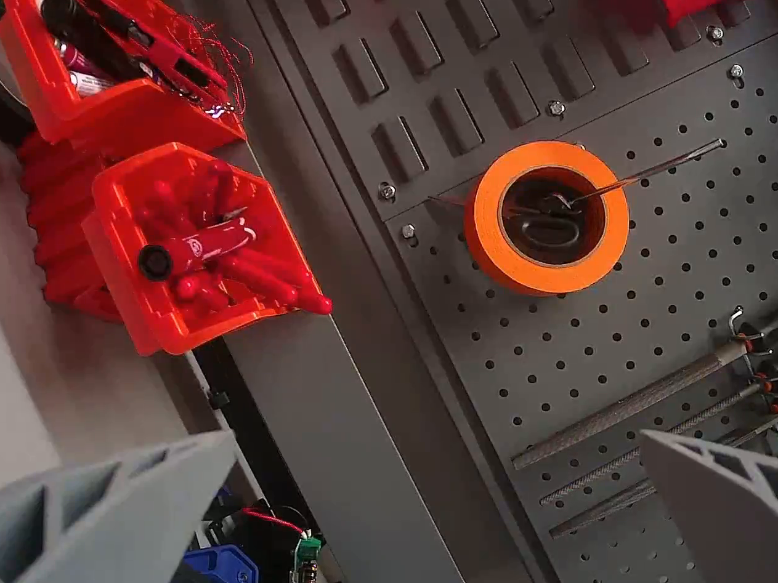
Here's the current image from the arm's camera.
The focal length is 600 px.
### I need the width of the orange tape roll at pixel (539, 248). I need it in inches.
Best guess: 4.9 in.

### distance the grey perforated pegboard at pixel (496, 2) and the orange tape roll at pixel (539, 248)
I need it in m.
It's about 0.211 m.

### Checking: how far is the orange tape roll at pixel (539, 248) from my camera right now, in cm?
Maybe 44.0 cm.

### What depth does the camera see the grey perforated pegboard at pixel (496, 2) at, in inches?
19.0 in from the camera.

